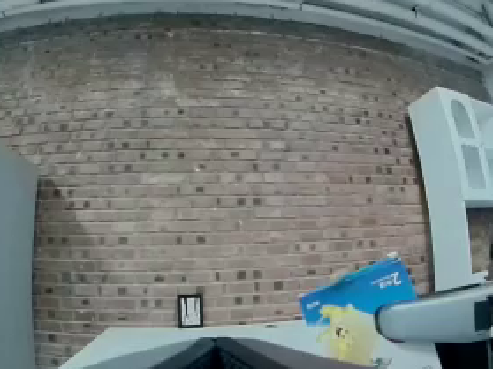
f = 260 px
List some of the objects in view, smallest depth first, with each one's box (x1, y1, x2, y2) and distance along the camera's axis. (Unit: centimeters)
1. yellow plush toy: [318, 304, 376, 365]; 18.4 cm
2. blue box: [300, 256, 417, 327]; 18.7 cm

